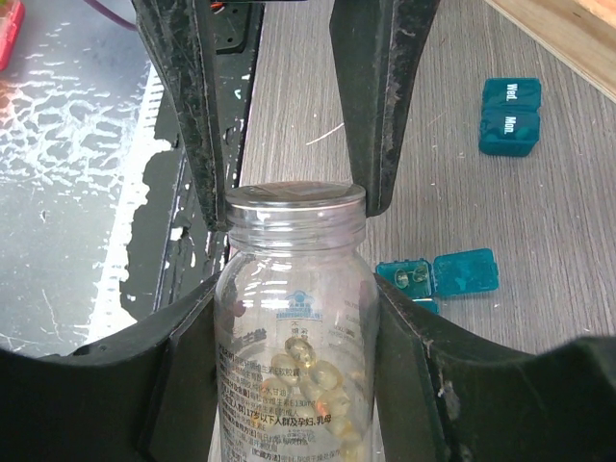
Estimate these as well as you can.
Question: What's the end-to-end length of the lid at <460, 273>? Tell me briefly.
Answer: Roughly 4.0 cm at its longest.

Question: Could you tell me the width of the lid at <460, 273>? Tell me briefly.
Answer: roughly 2.7 cm

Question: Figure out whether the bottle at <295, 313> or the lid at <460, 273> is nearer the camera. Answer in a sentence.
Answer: The bottle is the nearer one.

